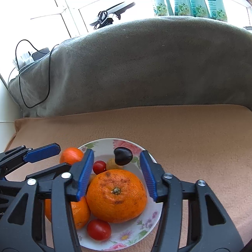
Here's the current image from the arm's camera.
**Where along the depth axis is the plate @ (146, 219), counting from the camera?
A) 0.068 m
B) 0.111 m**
B)

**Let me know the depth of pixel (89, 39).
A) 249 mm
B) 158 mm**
B)

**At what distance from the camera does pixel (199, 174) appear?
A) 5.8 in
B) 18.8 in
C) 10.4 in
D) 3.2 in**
A)

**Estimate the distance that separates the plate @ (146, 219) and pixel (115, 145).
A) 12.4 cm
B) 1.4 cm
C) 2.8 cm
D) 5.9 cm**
A)

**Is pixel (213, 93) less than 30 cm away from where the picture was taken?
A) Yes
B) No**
A)

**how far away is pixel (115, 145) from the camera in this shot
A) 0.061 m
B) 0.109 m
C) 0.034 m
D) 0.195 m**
D)

